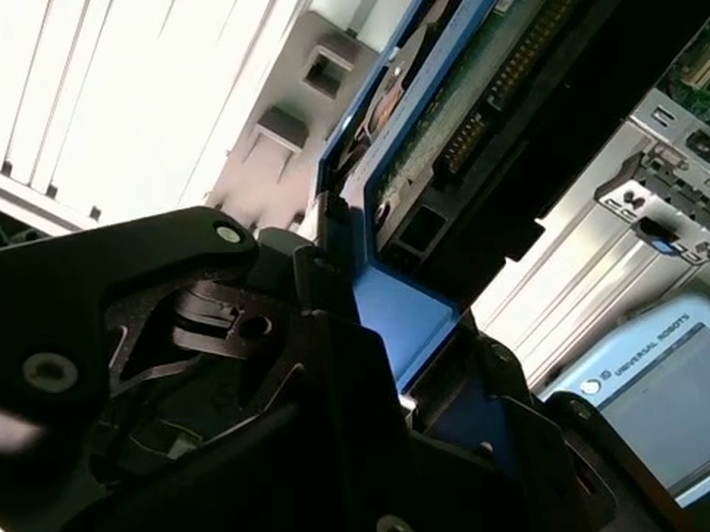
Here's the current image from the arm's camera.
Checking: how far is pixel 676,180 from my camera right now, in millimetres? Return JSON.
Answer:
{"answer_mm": 347}
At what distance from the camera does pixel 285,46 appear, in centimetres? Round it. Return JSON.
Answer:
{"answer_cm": 43}
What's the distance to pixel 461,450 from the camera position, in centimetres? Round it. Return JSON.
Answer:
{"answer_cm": 9}
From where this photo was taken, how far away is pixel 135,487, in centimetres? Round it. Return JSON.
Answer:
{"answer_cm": 6}
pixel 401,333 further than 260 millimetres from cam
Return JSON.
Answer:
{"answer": false}
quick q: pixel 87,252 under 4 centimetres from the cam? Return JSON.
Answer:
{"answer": false}
